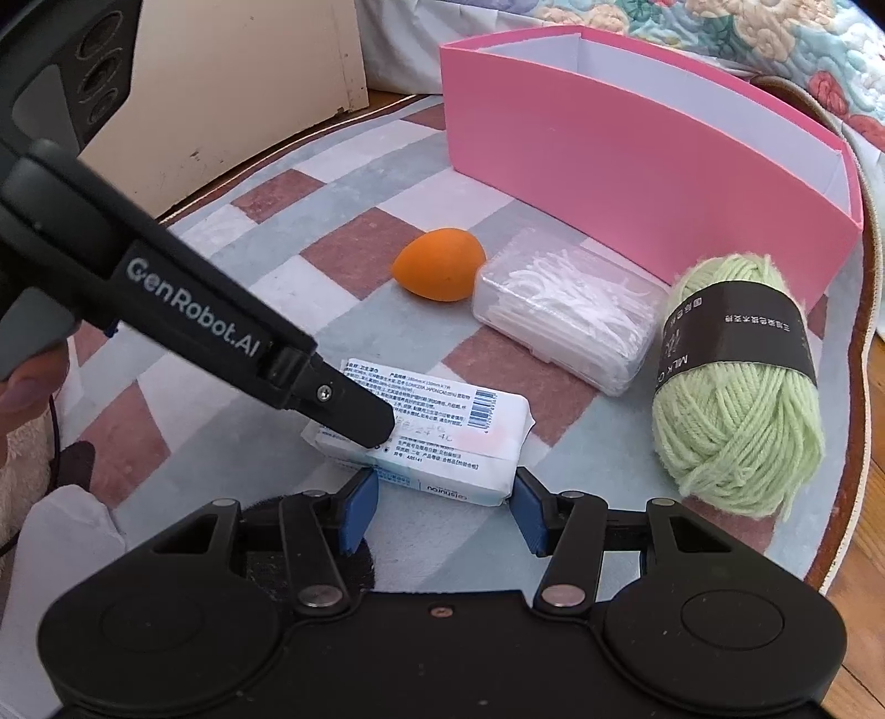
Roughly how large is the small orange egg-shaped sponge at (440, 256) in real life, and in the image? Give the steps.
Actual size ≈ 3.8 cm
Opposite edges: (424, 297), (452, 228)
Apparent size = √((452 − 424)² + (297 − 228)²) = 74 px
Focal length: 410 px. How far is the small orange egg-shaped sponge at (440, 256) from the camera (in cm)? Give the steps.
Depth = focal length × actual size / apparent size = 410 × 3.8 / 74 = 21.1 cm
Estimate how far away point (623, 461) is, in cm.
16.4
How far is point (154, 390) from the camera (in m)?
0.196
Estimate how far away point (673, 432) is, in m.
0.143
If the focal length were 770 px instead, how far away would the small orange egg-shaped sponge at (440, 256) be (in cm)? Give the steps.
Depth = focal length × actual size / apparent size = 770 × 3.8 / 74 = 39.5 cm
